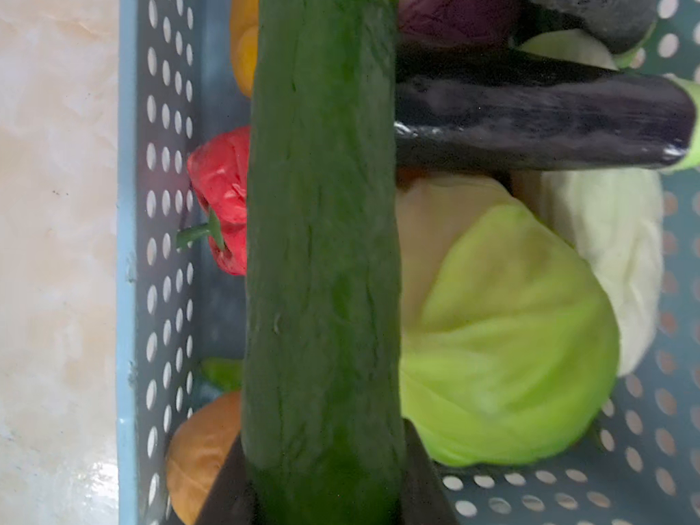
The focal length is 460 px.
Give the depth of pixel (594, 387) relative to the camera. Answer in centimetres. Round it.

approx. 14 centimetres

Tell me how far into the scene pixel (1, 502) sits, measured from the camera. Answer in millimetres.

approx. 222 millimetres

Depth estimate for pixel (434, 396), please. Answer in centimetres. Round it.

approx. 14 centimetres

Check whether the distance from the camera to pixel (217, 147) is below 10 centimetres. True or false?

false

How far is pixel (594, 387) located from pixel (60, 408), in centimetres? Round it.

approx. 22 centimetres

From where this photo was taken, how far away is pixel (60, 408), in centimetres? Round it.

approx. 22 centimetres

